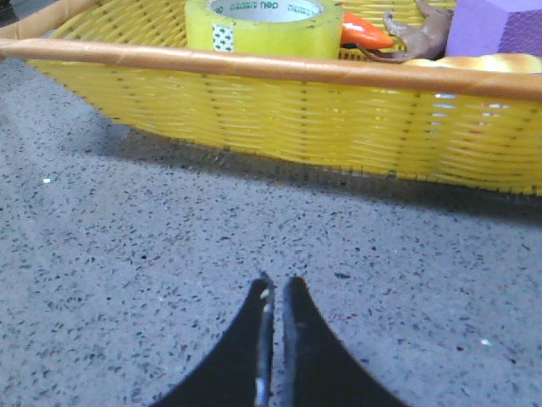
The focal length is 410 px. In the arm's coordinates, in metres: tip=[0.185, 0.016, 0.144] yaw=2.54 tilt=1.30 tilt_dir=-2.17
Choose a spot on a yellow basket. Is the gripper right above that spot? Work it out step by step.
Yellow basket: at (452, 126)
Where the gripper would land: (278, 382)
Error right in the image ≈ 0.075 m
Error up in the image ≈ 0.080 m
Image right, in the arm's axes = (cos(yaw), sin(yaw)) = (cos(2.54), sin(2.54)) = (-0.824, 0.566)
Image up, in the arm's axes = (-sin(yaw), cos(yaw)) = (-0.566, -0.824)
Move = error right × image right + error up × image up = 0.075 × (-0.824, 0.566) + 0.080 × (-0.566, -0.824) = (-0.107, -0.023) m
Goal = tip + move = (0.185, 0.016) + (-0.107, -0.023) = (0.078, -0.007) m
Distance to move = √((-0.107)² + (-0.023)²) = 0.109 m
Lined up (within 0.02 m)? 0.109 ≥ 0.02, so no
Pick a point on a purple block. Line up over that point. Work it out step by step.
Purple block: at (486, 25)
Where the gripper would land: (278, 382)
Error right in the image ≈ 0.150 m
Error up in the image ≈ 0.220 m
Image right, in the arm's axes = (cos(yaw), sin(yaw)) = (cos(2.54), sin(2.54)) = (-0.824, 0.566)
Image up, in the arm's axes = (-sin(yaw), cos(yaw)) = (-0.566, -0.824)
Move = error right × image right + error up × image up = 0.150 × (-0.824, 0.566) + 0.220 × (-0.566, -0.824) = (-0.248, -0.096) m
Goal = tip + move = (0.185, 0.016) + (-0.248, -0.096) = (-0.063, -0.080) m
Distance to move = √((-0.248)² + (-0.096)²) = 0.266 m
Already lined up (within 0.02 m)? 0.266 ≥ 0.02, so no
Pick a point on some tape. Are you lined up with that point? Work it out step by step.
Tape: at (273, 27)
Where the gripper would land: (278, 382)
Error right in the image ≈ 0.003 m
Error up in the image ≈ 0.186 m
Image right, in the arm's axes = (cos(yaw), sin(yaw)) = (cos(2.54), sin(2.54)) = (-0.824, 0.566)
Image up, in the arm's axes = (-sin(yaw), cos(yaw)) = (-0.566, -0.824)
Move = error right × image right + error up × image up = 0.003 × (-0.824, 0.566) + 0.186 × (-0.566, -0.824) = (-0.108, -0.152) m
Goal = tip + move = (0.185, 0.016) + (-0.108, -0.152) = (0.077, -0.136) m
Distance to move = √((-0.108)² + (-0.152)²) = 0.186 m
Lined up (within 0.02 m)? 0.186 ≥ 0.02, so no
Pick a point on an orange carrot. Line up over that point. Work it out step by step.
Orange carrot: at (358, 31)
Where the gripper would land: (278, 382)
Error right in the image ≈ 0.073 m
Error up in the image ≈ 0.273 m
Image right, in the arm's axes = (cos(yaw), sin(yaw)) = (cos(2.54), sin(2.54)) = (-0.824, 0.566)
Image up, in the arm's axes = (-sin(yaw), cos(yaw)) = (-0.566, -0.824)
Move = error right × image right + error up × image up = 0.073 × (-0.824, 0.566) + 0.273 × (-0.566, -0.824) = (-0.215, -0.184) m
Goal = tip + move = (0.185, 0.016) + (-0.215, -0.184) = (-0.030, -0.168) m
Distance to move = √((-0.215)² + (-0.184)²) = 0.283 m
Already lined up (within 0.02 m)? 0.283 ≥ 0.02, so no
